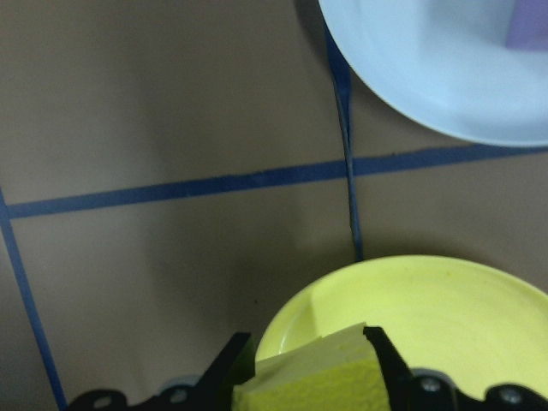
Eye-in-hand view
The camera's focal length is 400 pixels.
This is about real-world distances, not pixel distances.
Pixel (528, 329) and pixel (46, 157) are 31.6 cm apart.
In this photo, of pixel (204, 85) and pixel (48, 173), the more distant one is pixel (48, 173).
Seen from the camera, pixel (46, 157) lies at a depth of 26.3 cm.
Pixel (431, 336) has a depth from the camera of 23.9 cm.
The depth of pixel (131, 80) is 23.8 cm.
